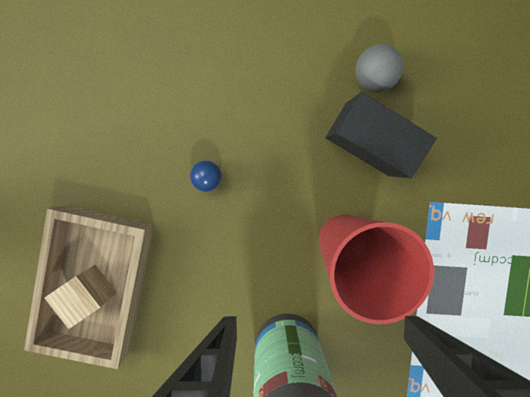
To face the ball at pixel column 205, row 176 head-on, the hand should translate 7.5 centimeters left and 4.3 centimeters up.
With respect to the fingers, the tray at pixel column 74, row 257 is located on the left.
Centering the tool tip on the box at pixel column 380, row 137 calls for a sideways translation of 8.1 centimeters right.
